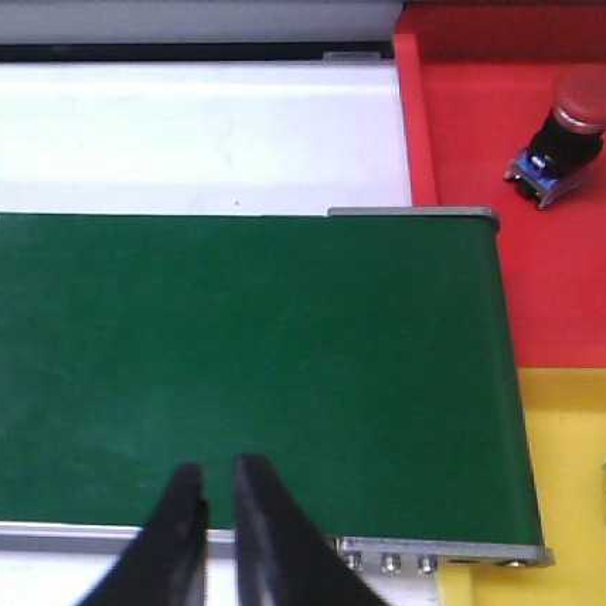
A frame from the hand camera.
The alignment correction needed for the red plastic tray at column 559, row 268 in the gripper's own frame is 184 mm right and 33 mm down.
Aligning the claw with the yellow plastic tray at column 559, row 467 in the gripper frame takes 160 mm right and 107 mm down.
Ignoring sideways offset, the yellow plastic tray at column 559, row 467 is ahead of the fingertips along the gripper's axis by 183 mm.
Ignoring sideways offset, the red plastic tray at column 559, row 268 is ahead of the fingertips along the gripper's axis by 261 mm.
